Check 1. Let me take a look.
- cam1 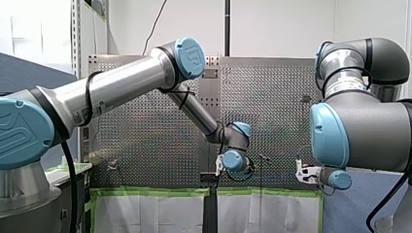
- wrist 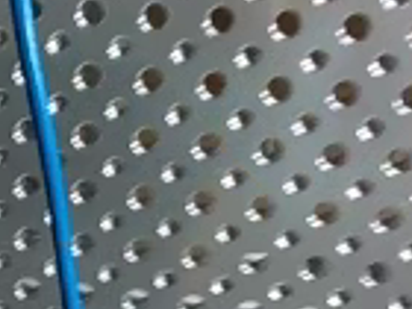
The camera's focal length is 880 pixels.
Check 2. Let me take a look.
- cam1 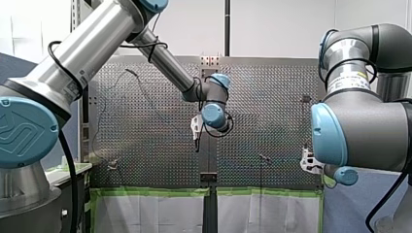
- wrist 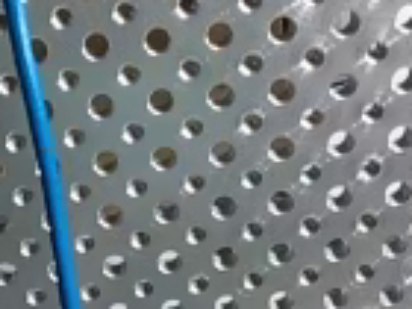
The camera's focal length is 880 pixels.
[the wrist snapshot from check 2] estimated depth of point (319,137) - 30 cm
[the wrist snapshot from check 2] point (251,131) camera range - 30 cm
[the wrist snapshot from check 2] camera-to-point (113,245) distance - 30 cm
